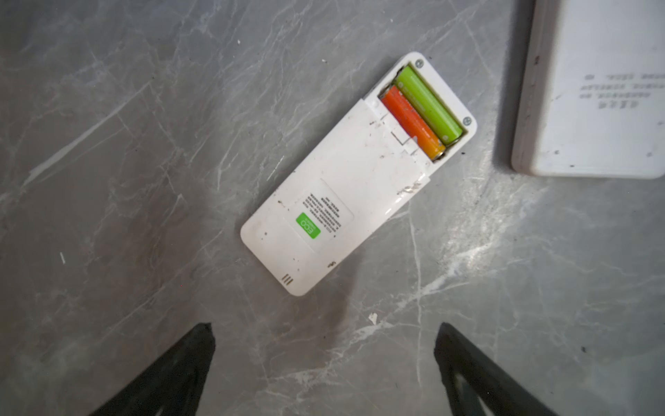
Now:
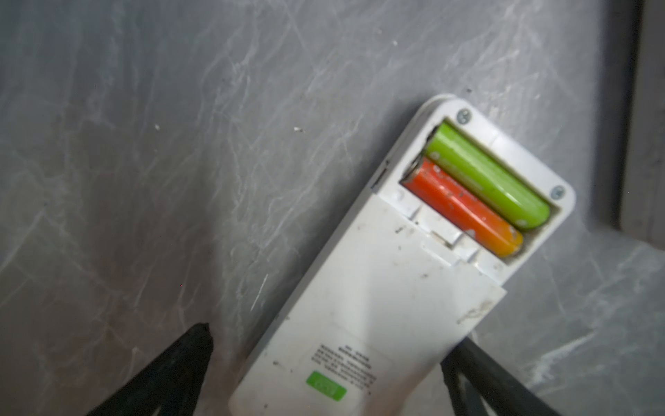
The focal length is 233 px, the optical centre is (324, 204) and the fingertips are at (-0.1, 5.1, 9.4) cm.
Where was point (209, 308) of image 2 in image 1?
[239, 173]
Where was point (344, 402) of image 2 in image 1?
[316, 240]
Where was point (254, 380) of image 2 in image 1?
[262, 212]
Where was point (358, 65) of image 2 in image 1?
[368, 29]
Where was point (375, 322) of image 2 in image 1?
[347, 184]
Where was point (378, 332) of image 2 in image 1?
[347, 191]
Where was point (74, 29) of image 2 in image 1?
out of view
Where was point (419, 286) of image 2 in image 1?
[377, 163]
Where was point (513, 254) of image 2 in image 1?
[438, 157]
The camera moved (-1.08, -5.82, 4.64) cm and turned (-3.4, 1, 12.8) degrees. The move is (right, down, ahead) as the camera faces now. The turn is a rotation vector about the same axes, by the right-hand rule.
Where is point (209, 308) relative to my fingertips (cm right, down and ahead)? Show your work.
Match in image 1: (239, 173)
Lens distortion: small
Corrected for the turn = (239, 173) rotated by (3.4, -1, -12.8) degrees = (227, 179)
Disparity in y = 179 − 308 = -129 px
Pixels from centre = 179 − 204 = -25 px
Depth = (focal length × move down − pixels from centre × move ahead) ÷ disparity = (233 × (-5.82) − (-25) × 4.64) ÷ (-129) = (-1356.06 − (-116)) ÷ (-129) = -1240.06 ÷ (-129) = 9.6 cm
Right of the camera ≈ -4.7 cm
Down from the camera ≈ 4.0 cm
From the fingertips = (right, down, depth) − fingertips = (-4.7, 4.0, 9.6) − (-0.1, 5.1, 9.4) = (-4.6, -1.1, 0.2) cm
Would closing now pinch that exact spot? maybe
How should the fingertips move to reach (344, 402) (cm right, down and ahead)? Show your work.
Match in image 1: (316, 240)
Lens distortion: small
Corrected for the turn = (316, 240) rotated by (3.4, -1, -12.8) degrees = (319, 227)
Disparity in y = 227 − 402 = -175 px
Pixels from centre = 227 − 204 = 23 px
Depth = (focal length × move down − pixels from centre × move ahead) ÷ disparity = (233 × (-5.82) − 23 × 4.64) ÷ (-175) = (-1356.06 − 106.72) ÷ (-175) = -1462.78 ÷ (-175) = 8.4 cm
Right of the camera ≈ 0.7 cm
Down from the camera ≈ 6.7 cm
From the fingertips = (right, down, depth) − fingertips = (0.7, 6.7, 8.4) − (-0.1, 5.1, 9.4) = (0.8, 1.6, -1.0) cm
Would closing now pinch that exact spot? yes
